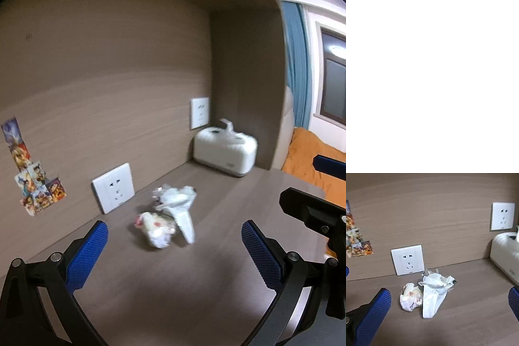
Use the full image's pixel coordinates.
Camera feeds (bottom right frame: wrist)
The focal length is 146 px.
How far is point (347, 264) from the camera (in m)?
0.360
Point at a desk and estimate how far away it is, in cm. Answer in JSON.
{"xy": [473, 342], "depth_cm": 22.7}
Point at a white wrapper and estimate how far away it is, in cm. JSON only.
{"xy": [435, 295], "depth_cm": 29.6}
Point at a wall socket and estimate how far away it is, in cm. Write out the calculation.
Pixel: (408, 259)
Opposite edges: (393, 263), (423, 258)
Span in pixels = sqrt((423 - 393)**2 + (263 - 258)**2) = 30 px
True span ~ 8.8 cm
Distance from the camera = focal length * true span / span in pixels = 146 * 8.8 / 30 = 42.8 cm
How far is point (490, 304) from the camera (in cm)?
30.9
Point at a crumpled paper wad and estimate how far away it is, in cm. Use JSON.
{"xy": [410, 300], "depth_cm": 28.5}
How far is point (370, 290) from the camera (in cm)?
35.5
